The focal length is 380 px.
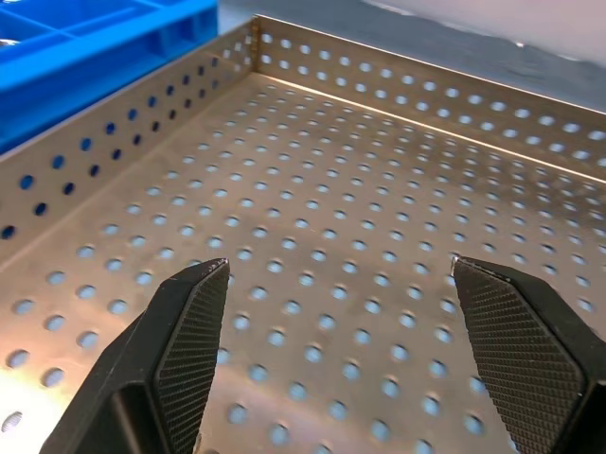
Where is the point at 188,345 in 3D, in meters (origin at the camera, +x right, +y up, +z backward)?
(-0.020, -0.022, -0.071)

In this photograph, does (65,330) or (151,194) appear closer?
(65,330)

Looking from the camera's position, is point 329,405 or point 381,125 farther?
point 381,125

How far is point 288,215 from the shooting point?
206mm

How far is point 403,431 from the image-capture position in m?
0.14

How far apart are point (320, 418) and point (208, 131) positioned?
0.617ft

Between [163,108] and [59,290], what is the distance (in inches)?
4.77

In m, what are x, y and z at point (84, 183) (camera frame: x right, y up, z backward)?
(-0.107, 0.021, -0.190)

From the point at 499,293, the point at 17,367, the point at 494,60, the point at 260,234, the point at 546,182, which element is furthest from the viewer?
the point at 494,60

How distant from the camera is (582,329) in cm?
6.5

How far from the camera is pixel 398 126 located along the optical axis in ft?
0.94

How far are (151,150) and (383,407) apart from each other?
187 millimetres

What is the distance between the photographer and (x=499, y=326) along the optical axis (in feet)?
0.27

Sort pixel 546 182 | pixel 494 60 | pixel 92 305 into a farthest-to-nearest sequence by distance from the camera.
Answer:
pixel 494 60
pixel 546 182
pixel 92 305

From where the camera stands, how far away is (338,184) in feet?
0.75

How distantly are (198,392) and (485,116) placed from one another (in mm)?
279

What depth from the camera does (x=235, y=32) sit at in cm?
27.0

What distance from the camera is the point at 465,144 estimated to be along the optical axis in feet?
0.93

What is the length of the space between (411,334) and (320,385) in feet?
0.16

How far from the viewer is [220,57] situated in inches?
10.42

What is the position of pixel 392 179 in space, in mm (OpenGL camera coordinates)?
(60, 30, -241)

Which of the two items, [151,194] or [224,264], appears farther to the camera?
[151,194]

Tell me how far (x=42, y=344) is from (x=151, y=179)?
102 mm
